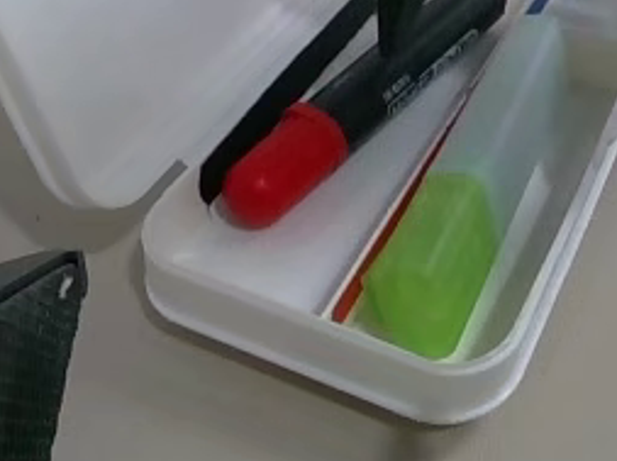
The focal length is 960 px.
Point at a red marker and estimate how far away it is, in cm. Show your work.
Pixel: (335, 120)
Opposite edges: (343, 71), (386, 118)
Size in pixels = √((386 - 343)² + (118 - 71)²) = 64 px
Physical size ≈ 1.4 cm
Distance from the camera = focal length · physical size / size in pixels = 960 · 1.4 / 64 = 21.0 cm
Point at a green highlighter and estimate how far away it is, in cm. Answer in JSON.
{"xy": [427, 279], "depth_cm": 17.0}
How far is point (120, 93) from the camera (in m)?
0.17
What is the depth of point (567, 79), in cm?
23.0
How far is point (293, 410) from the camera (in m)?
0.17
